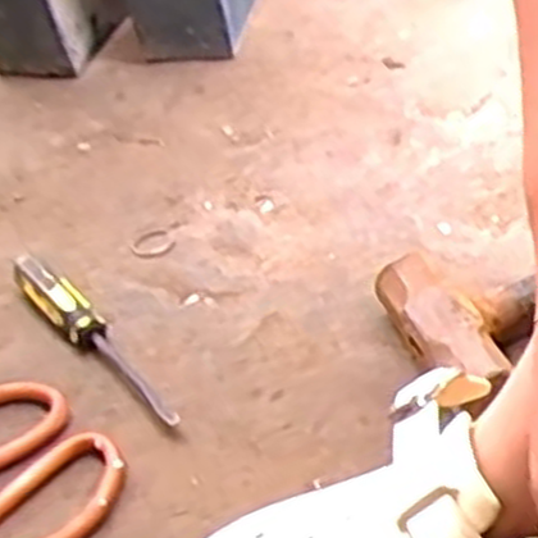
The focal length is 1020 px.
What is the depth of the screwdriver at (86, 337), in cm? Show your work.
Opposite edges: (15, 258), (179, 422)
True size across the line of sight ≈ 13.1 cm
Size in pixels = √((179 − 15)² + (422 − 258)²) = 232 px
Distance = focal length × true size / size in pixels = 1020 × 13.1 / 232 = 57.6 cm
